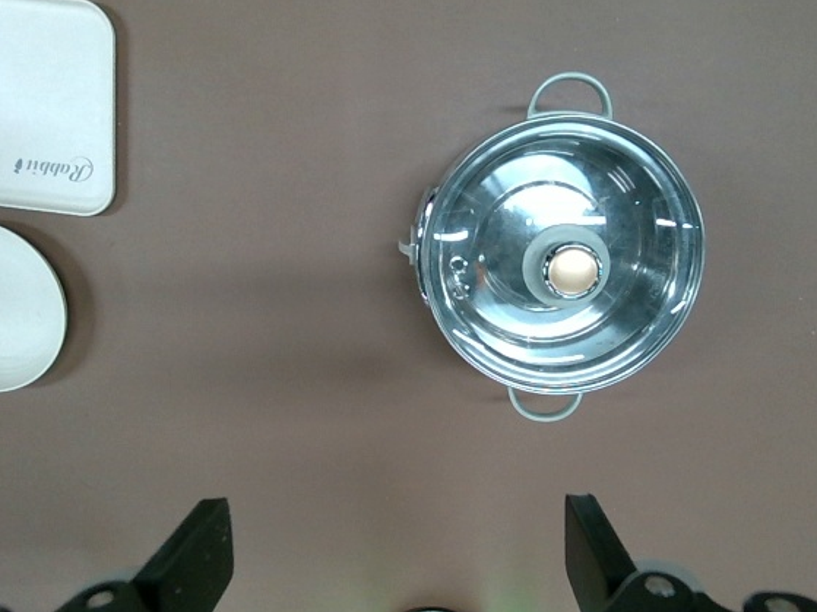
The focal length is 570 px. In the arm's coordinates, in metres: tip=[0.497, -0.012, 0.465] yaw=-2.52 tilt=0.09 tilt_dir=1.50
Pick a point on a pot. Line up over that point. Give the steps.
Pot: pixel (554, 250)
Spot straight below the gripper: (443, 294)
Offset right in the picture: about 0.090 m
Offset up in the picture: about 0.043 m
Picture right, in the arm's axes = (cos(yaw), sin(yaw)) = (cos(-2.52), sin(-2.52)) = (-0.813, -0.582)
Picture up, in the arm's axes = (-sin(yaw), cos(yaw)) = (0.582, -0.813)
Move = offset right * picture right + offset up * picture up = 0.090 * (-0.813, -0.582) + 0.043 * (0.582, -0.813) = (-0.048, -0.087) m
Target = tip + move = (0.497, -0.012) + (-0.048, -0.087) = (0.449, -0.099) m
Length of the move = sqrt((-0.048)^2 + (-0.087)^2) = 0.099 m
Lined up before the move (within 0.02 m)? 0.099 >= 0.02, so no
